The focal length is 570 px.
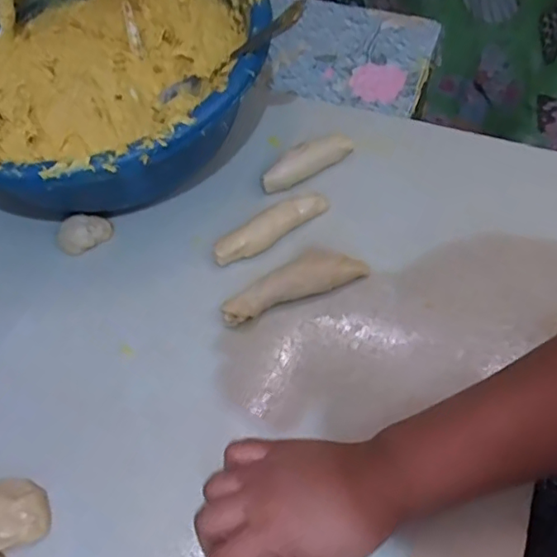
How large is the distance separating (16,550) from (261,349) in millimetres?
215

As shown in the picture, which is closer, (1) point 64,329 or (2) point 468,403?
(2) point 468,403

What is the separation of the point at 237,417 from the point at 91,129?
299 millimetres

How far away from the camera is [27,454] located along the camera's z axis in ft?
1.355

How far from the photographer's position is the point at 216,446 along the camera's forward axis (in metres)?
0.413

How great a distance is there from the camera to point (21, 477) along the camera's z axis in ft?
1.327

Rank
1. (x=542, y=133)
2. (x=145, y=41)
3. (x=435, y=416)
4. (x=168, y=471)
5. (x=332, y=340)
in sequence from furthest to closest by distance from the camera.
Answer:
1. (x=542, y=133)
2. (x=145, y=41)
3. (x=332, y=340)
4. (x=168, y=471)
5. (x=435, y=416)

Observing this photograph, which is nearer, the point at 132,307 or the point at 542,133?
the point at 132,307

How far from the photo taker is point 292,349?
44.6 centimetres

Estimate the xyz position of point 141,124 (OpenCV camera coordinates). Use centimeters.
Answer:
(-12.3, -13.9, 51.4)

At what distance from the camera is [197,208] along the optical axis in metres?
0.512

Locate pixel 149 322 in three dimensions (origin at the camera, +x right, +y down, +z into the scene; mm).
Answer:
(-104, 36, 459)

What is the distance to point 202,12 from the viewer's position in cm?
54.8

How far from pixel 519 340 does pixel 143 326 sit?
0.972 ft

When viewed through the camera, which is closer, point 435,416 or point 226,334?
point 435,416

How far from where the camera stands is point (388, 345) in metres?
0.452

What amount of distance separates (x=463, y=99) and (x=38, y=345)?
100.3 cm

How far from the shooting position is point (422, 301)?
1.515ft

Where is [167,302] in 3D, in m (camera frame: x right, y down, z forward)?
(-0.091, 0.020, 0.466)

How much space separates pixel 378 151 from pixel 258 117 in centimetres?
12.7

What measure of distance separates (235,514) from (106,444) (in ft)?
0.427

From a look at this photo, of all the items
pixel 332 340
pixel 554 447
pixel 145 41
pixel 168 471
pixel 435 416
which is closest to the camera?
pixel 554 447

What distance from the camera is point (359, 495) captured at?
1.088ft
